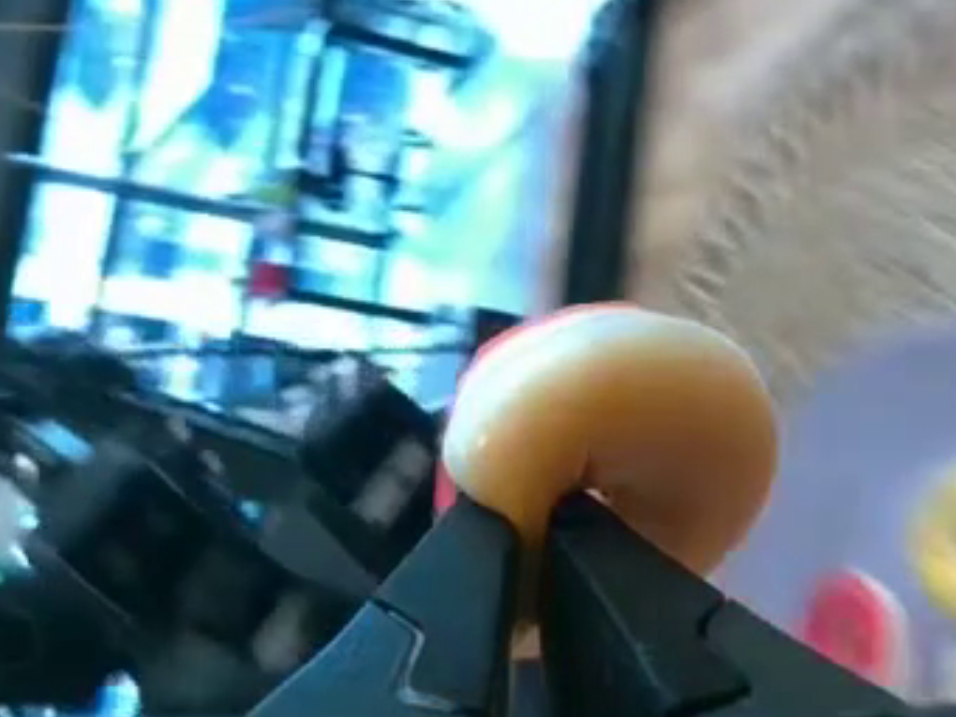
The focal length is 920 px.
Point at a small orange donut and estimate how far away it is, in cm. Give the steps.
Position in the image: (614, 409)
Endpoints: (452, 424), (774, 446)
Apparent size = sqrt((774 - 452)**2 + (446 - 424)**2) = 323 px
Physical size ~ 3.8 cm
Depth = focal length * physical size / apparent size = 920 * 3.8 / 323 = 10.8 cm
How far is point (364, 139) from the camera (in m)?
4.181
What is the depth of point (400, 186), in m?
4.188
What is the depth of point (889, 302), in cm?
36.1
